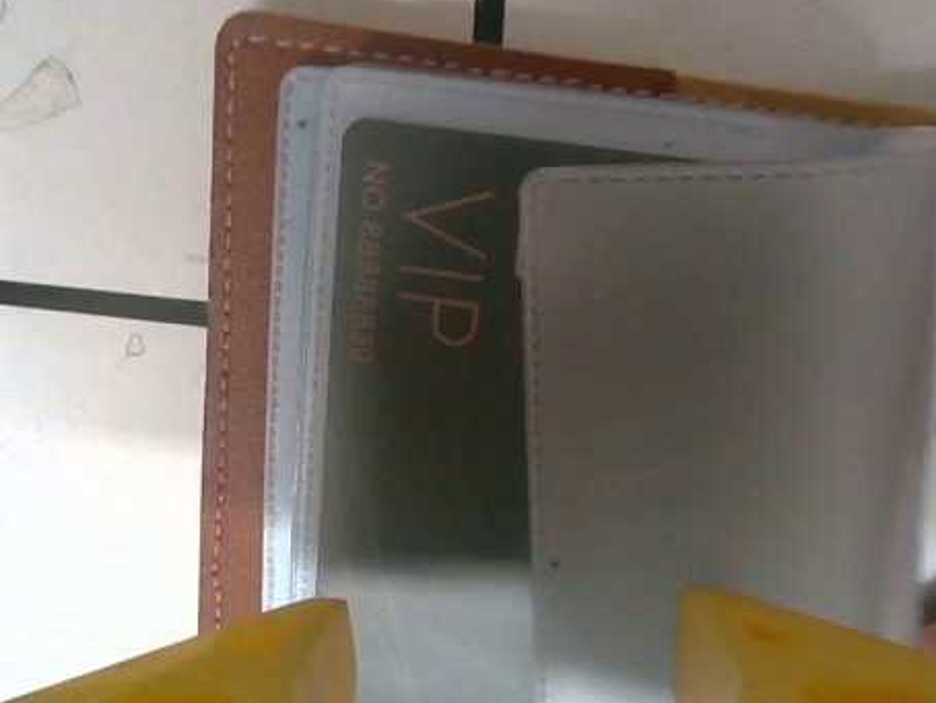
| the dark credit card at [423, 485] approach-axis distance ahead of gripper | 19 mm. |
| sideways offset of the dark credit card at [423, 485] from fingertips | 11 mm to the left. |
